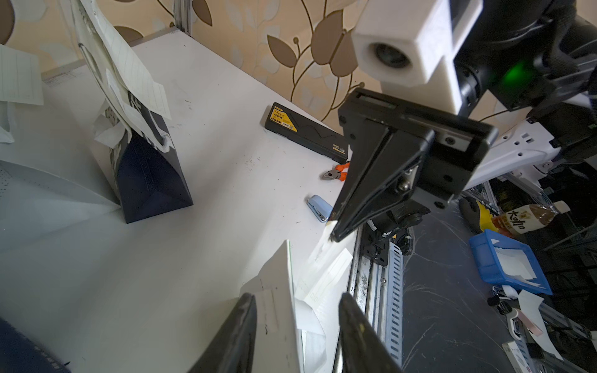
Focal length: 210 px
the spot at pixel (x=108, y=312) or the spot at pixel (x=209, y=38) nearer to camera -> spot at pixel (x=108, y=312)
how far away is the spot at pixel (x=451, y=150) from the camera in this shot
Measure in inches. Leave out the unit. -> 6.0
So how far away from us is the spot at pixel (x=266, y=24) in this picture, in inches? Leave out the unit. -> 24.0
Which is closer: the spot at pixel (x=181, y=196), the spot at pixel (x=118, y=48)? -> spot at pixel (x=118, y=48)
What depth does the camera see the spot at pixel (x=332, y=317) at, in inches? Leave out the unit. -> 14.9
I need the actual distance from the spot at pixel (x=181, y=196) to the spot at pixel (x=266, y=24), not the on-screen one. Measure in inches. Leave out the unit. -> 21.2
